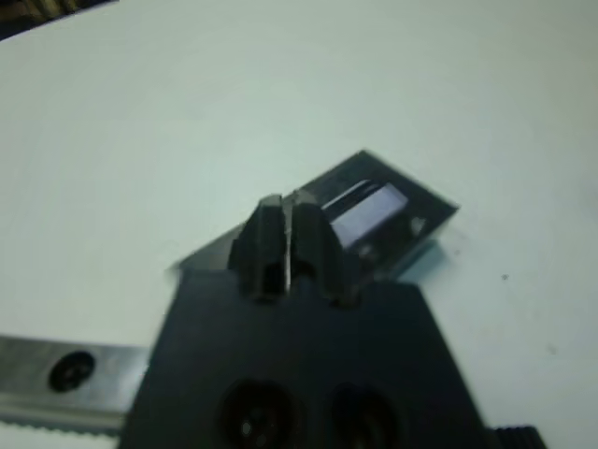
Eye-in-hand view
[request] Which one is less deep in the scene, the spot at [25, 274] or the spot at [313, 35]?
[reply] spot at [25, 274]
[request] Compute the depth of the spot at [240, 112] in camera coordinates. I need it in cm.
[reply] 20.0
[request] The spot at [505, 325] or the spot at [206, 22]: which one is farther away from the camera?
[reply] spot at [206, 22]
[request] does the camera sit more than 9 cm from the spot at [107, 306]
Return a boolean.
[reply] true
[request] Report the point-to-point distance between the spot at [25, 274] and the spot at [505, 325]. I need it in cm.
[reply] 23.3
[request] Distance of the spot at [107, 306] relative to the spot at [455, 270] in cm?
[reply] 16.7
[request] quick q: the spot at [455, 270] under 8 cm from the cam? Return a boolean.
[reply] false
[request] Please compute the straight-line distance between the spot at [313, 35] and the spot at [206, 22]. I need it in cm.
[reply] 11.0
